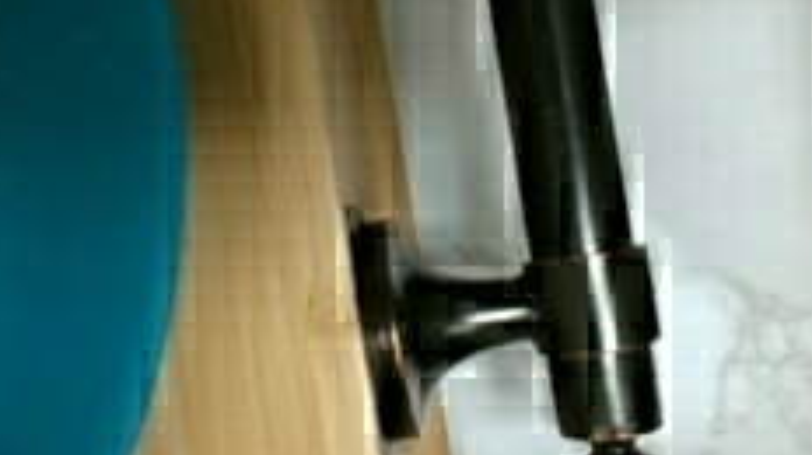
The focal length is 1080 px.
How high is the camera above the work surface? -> 0.30 metres
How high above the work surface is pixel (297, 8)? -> 0.13 metres
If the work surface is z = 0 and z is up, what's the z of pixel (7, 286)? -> 0.14 metres
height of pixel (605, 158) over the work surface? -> 0.09 metres
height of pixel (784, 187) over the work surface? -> 0.00 metres
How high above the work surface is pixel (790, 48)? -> 0.00 metres
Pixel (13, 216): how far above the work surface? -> 0.14 metres
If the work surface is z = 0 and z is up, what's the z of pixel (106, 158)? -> 0.15 metres
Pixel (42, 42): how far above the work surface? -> 0.14 metres
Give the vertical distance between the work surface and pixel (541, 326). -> 0.09 metres
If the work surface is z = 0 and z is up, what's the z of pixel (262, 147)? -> 0.13 metres
